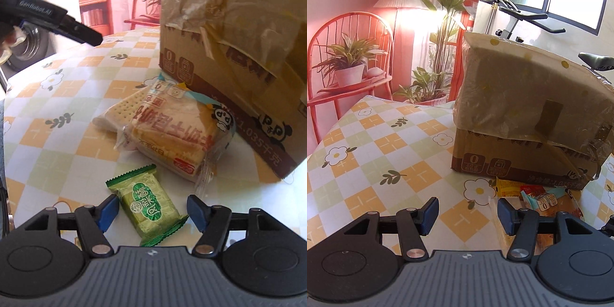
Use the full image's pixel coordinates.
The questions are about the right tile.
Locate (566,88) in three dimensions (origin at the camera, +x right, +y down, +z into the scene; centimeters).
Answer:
(13.3, -8.4, 18.4)

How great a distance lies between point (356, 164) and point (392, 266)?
0.301 m

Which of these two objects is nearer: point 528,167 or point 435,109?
point 528,167

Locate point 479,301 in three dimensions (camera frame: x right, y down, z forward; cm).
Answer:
(0.5, 4.2, 3.7)

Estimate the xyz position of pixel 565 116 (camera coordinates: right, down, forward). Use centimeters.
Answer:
(14.6, -5.4, 21.3)

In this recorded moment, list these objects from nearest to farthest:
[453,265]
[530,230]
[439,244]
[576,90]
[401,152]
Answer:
[453,265] < [530,230] < [576,90] < [439,244] < [401,152]

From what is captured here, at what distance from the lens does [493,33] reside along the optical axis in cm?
129.4

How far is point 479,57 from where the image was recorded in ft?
0.606

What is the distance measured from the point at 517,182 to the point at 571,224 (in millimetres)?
237

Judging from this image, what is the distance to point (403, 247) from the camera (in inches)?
2.40

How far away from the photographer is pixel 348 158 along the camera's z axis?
0.302 m

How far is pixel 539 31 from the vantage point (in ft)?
3.393

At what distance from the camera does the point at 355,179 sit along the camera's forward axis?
0.271 metres

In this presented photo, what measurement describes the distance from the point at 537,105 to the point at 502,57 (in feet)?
0.257

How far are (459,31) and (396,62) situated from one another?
408 mm

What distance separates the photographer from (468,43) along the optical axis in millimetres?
182

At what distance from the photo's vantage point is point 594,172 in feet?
0.910

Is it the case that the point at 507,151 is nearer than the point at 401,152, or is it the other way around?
the point at 507,151

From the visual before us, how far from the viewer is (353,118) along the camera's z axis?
1.328 ft

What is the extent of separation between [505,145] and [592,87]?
15.8 centimetres

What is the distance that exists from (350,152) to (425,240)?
0.774 feet

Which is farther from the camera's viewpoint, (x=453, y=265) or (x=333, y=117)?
(x=333, y=117)

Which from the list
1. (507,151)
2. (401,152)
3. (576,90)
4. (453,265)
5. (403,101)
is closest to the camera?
(453,265)
